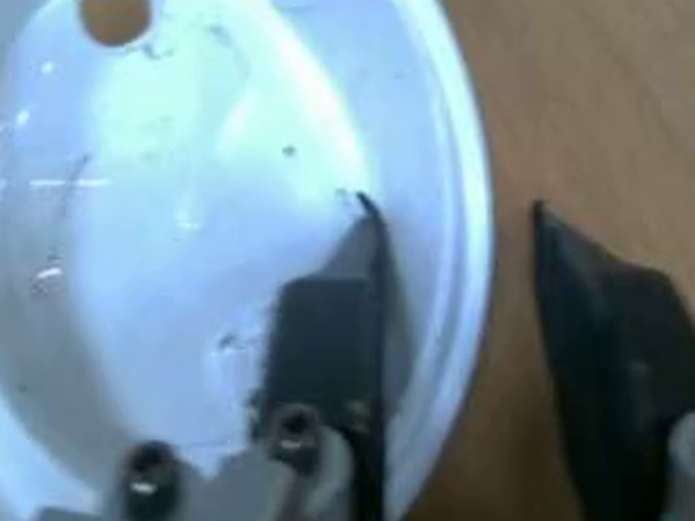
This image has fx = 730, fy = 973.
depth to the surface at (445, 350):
5 in.
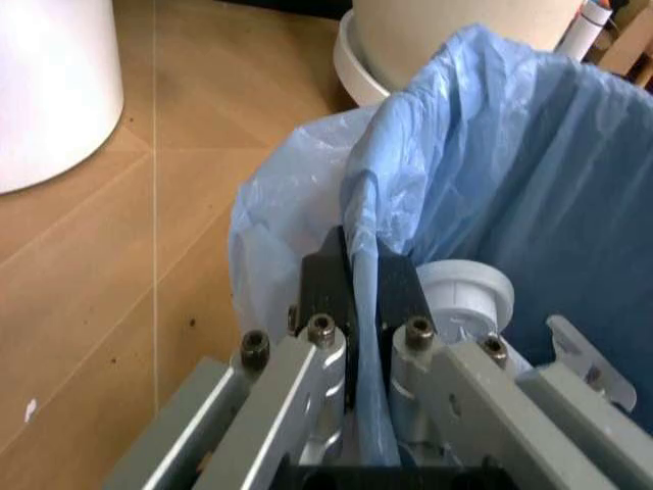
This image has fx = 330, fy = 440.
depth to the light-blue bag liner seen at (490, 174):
7 in.
